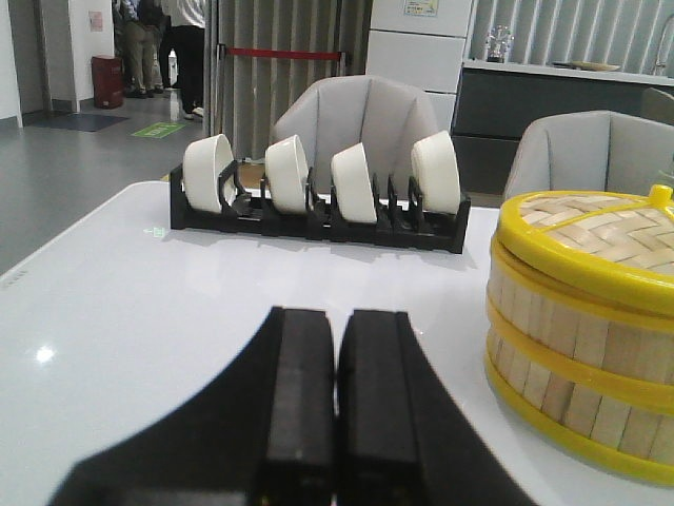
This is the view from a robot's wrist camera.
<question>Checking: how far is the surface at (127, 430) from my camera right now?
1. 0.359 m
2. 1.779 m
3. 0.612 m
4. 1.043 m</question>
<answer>1</answer>
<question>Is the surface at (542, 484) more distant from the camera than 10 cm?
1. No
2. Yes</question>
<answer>2</answer>
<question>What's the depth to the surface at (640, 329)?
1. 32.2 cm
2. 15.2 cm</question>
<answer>1</answer>
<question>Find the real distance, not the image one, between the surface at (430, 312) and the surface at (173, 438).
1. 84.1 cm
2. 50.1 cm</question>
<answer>2</answer>
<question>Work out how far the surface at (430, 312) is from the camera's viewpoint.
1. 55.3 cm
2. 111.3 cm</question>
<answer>1</answer>
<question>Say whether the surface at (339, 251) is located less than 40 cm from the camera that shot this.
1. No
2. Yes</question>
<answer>1</answer>
